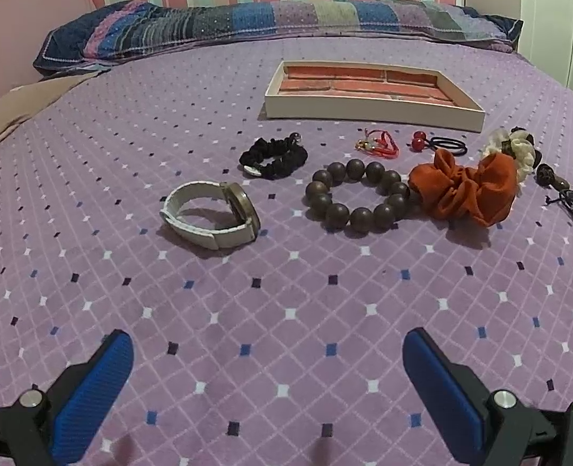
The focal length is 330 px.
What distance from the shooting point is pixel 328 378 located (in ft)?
0.59

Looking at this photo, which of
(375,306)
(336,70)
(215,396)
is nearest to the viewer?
(215,396)

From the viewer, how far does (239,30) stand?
108.1cm

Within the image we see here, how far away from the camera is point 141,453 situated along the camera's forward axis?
147 millimetres

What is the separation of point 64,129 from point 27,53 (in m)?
1.02

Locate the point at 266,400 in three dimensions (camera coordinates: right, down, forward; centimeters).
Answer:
(-1.0, 9.8, 17.3)

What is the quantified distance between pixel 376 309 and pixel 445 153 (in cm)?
17.4

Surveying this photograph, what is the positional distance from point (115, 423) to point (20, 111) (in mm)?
1010

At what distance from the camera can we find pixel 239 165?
35.4cm

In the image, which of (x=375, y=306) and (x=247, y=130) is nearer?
(x=375, y=306)

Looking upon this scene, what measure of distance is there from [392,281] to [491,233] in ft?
0.38

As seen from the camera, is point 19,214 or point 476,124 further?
point 476,124

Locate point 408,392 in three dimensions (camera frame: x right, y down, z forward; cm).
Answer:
(7.5, 9.5, 17.0)

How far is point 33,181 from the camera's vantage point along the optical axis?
37.2 cm

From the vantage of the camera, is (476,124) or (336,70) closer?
(476,124)

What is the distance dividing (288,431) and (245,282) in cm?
10.9

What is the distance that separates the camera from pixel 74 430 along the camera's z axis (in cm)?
6.0

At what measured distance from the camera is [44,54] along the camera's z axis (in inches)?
40.34

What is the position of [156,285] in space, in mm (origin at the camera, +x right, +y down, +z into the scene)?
(-98, 40, 232)

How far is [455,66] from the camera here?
0.74m

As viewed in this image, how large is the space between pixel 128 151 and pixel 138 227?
19.0 cm

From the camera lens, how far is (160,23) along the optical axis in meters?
1.13

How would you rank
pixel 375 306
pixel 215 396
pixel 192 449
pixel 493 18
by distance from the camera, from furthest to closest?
pixel 493 18 > pixel 375 306 > pixel 215 396 > pixel 192 449
